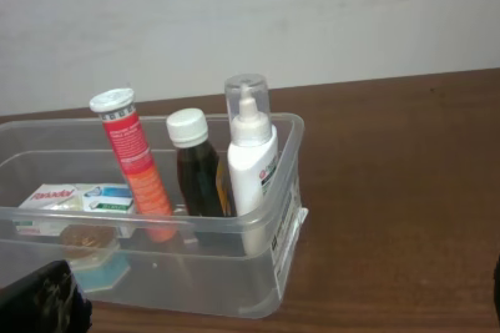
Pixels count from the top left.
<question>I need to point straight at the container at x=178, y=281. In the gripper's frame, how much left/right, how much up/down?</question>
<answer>Left 6.2 cm / down 13.6 cm.</answer>
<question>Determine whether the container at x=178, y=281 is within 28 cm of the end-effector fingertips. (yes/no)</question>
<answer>Yes.</answer>
